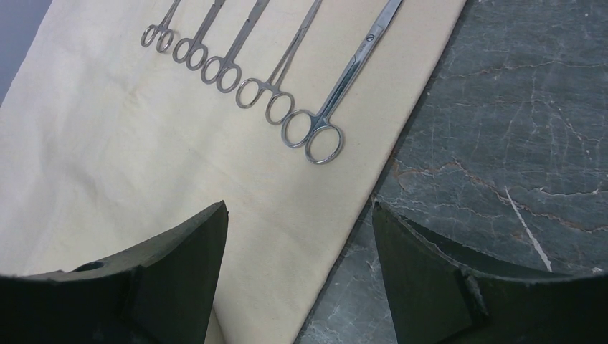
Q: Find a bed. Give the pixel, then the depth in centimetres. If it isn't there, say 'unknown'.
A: unknown
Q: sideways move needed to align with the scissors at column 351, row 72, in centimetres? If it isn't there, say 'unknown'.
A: right: 3.9 cm
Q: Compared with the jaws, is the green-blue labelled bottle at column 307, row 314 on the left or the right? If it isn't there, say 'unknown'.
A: unknown
